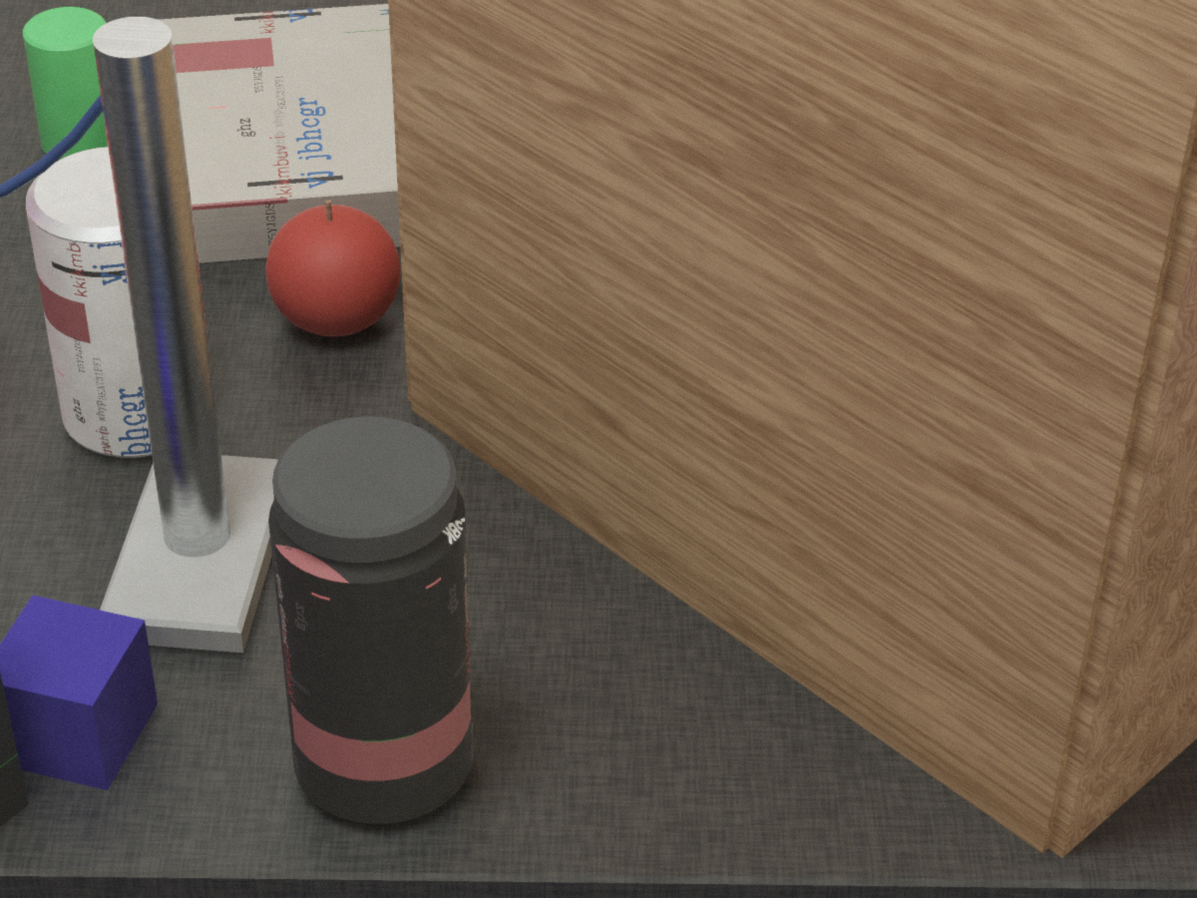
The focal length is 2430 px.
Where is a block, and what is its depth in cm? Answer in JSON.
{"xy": [76, 689], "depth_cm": 88.3}
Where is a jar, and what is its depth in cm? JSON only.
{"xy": [373, 618], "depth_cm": 82.0}
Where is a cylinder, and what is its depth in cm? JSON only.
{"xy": [64, 75], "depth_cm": 118.5}
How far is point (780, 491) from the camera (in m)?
0.90
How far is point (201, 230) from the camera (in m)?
1.14
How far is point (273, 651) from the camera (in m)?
0.96
